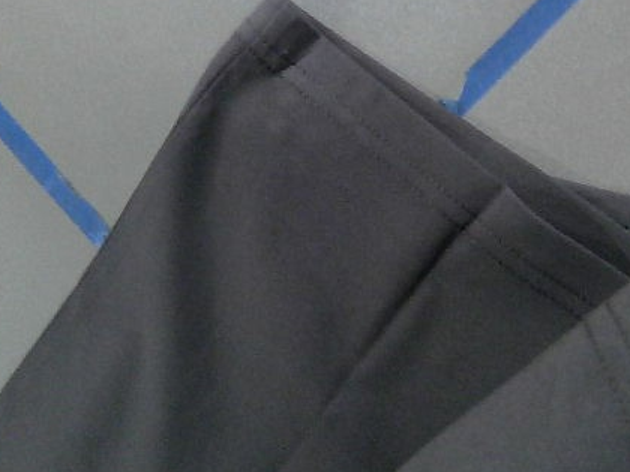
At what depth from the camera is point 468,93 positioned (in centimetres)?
23.2

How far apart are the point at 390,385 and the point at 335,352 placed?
0.022 metres

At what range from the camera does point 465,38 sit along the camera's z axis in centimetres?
23.1

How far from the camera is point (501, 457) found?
17.8 cm

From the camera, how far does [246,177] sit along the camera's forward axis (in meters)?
0.254

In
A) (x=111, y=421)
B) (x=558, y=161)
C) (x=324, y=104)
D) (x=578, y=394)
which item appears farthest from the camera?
(x=111, y=421)

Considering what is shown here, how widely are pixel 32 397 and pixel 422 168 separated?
177 millimetres

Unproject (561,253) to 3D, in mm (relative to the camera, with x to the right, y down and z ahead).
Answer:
(80, 6, 223)

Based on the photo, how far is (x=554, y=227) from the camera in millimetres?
223

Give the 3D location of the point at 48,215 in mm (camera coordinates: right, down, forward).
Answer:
(-106, -9, 280)

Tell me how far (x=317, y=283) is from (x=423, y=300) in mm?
38

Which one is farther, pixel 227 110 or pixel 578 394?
pixel 227 110

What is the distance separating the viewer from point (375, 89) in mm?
240

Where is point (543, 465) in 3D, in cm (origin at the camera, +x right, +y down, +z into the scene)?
(5.8, 5.8, 17.9)

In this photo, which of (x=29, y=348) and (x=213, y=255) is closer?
(x=213, y=255)

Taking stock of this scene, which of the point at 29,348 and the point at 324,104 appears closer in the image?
the point at 324,104

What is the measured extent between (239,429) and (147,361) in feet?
0.140

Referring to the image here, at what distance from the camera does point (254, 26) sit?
0.253 metres

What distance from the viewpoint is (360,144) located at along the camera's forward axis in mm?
241

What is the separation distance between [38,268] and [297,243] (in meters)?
0.109

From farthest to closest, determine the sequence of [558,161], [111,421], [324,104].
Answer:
[111,421]
[324,104]
[558,161]

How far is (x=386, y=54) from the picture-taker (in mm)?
239

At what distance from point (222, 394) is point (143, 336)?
0.124 feet
